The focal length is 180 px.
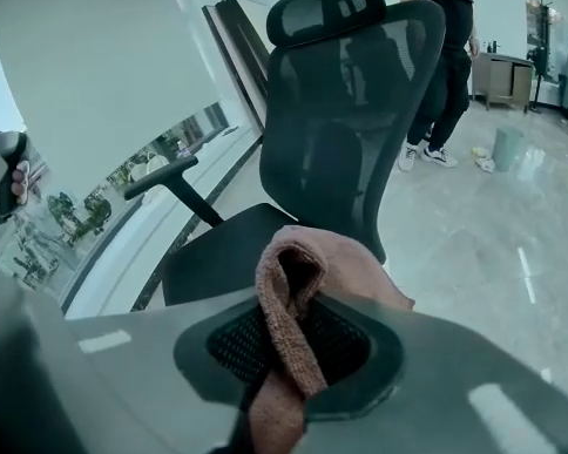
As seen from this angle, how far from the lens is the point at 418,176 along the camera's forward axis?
1.024m

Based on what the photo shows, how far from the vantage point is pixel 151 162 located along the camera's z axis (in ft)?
3.834

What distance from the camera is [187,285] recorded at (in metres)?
0.500

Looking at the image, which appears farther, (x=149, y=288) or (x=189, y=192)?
(x=149, y=288)

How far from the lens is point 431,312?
0.566m

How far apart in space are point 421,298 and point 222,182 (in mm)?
1834

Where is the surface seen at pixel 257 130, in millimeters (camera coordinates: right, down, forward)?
(-376, -1290, 2174)

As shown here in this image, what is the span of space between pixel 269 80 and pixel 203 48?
1832 mm

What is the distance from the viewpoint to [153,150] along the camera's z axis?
3.955 feet

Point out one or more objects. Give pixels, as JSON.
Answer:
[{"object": "person", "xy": [458, 6]}, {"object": "cloth", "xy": [290, 309]}]

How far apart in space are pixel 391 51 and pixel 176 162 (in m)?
0.619

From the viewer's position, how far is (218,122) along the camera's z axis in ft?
6.598

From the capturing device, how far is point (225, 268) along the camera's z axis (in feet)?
1.688

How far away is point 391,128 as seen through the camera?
0.839 ft

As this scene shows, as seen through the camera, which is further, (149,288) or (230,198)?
(230,198)

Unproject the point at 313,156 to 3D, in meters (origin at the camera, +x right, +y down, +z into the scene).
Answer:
(0.078, -0.185, 0.438)

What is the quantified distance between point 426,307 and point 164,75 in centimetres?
239.3

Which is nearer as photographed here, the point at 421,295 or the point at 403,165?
the point at 421,295
